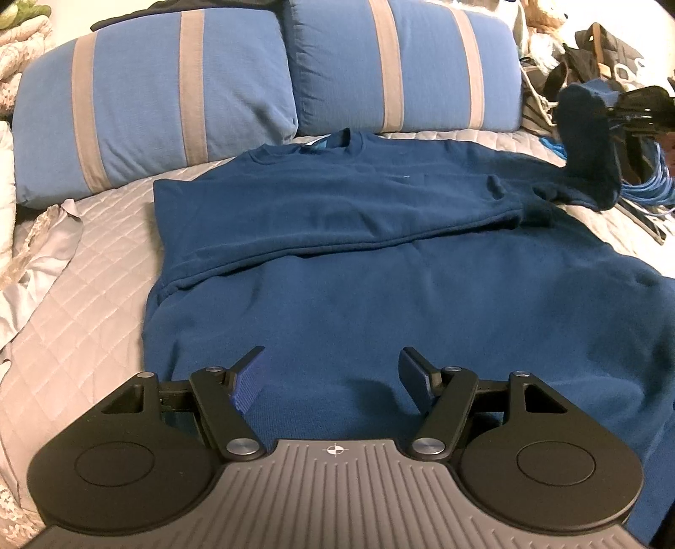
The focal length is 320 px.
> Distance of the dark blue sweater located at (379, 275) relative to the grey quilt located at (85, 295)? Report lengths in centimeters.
roughly 32.4 cm
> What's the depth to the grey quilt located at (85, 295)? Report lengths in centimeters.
Roughly 27.6 cm from the viewpoint.
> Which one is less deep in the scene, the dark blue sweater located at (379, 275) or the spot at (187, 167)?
I'd say the dark blue sweater located at (379, 275).
